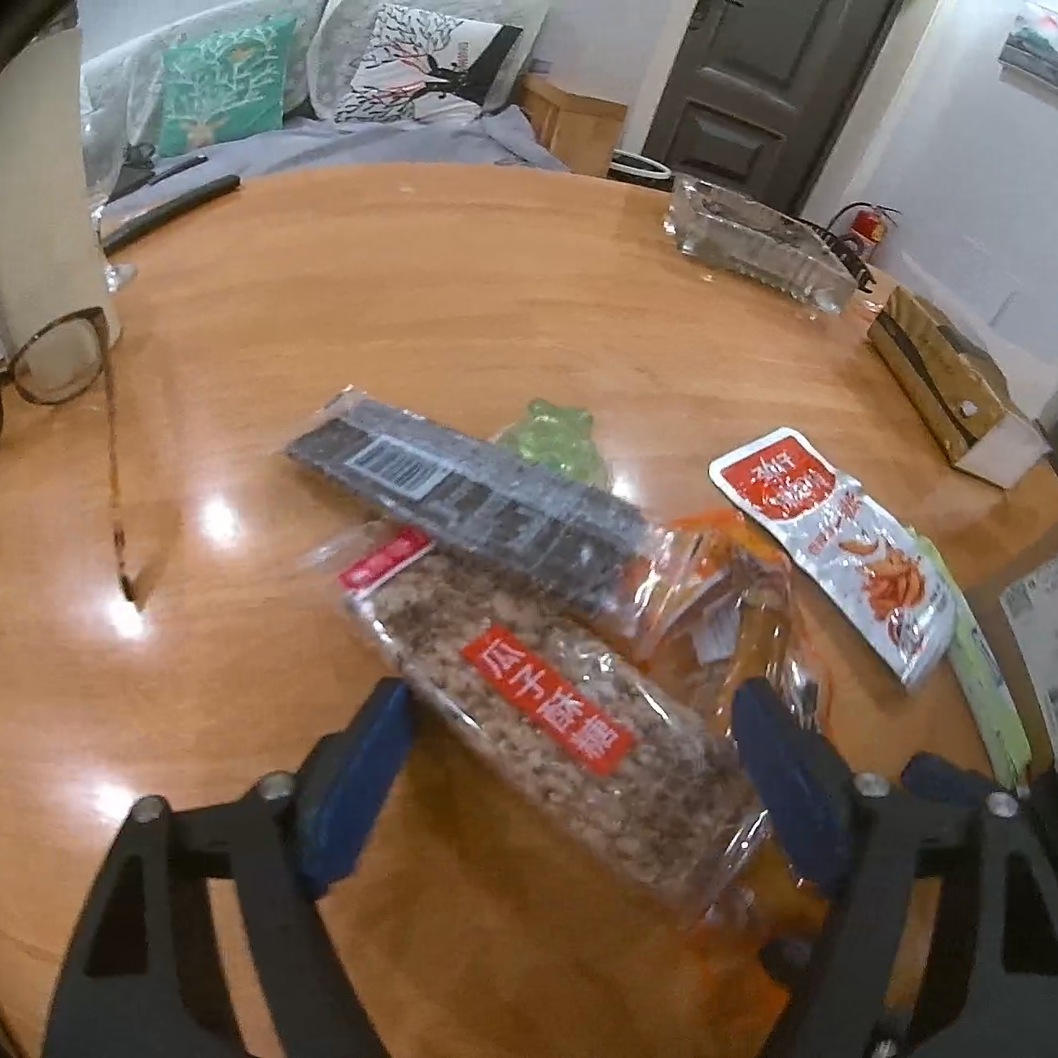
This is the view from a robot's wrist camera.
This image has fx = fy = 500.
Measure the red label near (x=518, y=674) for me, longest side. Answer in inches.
1.8 inches

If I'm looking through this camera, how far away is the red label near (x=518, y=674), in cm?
11.6 centimeters

